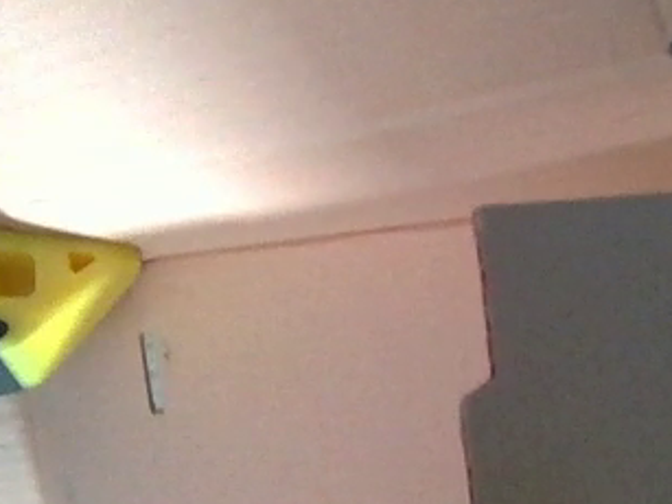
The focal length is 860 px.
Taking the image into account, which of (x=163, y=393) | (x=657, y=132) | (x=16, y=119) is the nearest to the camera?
(x=657, y=132)

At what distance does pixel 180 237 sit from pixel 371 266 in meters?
0.047

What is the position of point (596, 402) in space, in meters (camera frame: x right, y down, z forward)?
(0.028, 0.016, 0.088)

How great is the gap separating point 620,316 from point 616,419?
0.037ft

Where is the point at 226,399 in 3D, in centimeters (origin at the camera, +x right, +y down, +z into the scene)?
(-2.5, 3.5, 20.5)

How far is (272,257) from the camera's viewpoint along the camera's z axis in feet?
0.631

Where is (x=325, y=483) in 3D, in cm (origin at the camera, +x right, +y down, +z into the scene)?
(-0.2, 5.1, 19.1)

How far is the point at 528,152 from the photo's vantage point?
149mm

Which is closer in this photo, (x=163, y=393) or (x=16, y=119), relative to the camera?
(x=16, y=119)

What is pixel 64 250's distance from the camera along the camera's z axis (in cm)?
19.6

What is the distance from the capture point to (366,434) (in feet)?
0.599

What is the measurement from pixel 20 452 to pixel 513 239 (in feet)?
0.675

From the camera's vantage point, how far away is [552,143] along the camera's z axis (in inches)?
5.76

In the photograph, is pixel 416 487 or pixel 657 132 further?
pixel 416 487

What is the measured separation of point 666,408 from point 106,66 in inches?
4.13

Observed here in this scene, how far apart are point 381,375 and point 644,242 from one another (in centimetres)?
9.4

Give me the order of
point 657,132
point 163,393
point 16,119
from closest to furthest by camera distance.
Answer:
point 657,132 → point 16,119 → point 163,393

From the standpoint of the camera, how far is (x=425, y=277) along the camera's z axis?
170 mm

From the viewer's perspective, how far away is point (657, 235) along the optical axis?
9.2 centimetres

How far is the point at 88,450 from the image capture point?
0.236 metres

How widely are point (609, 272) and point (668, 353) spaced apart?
0.042ft

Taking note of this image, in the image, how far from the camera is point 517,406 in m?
0.085
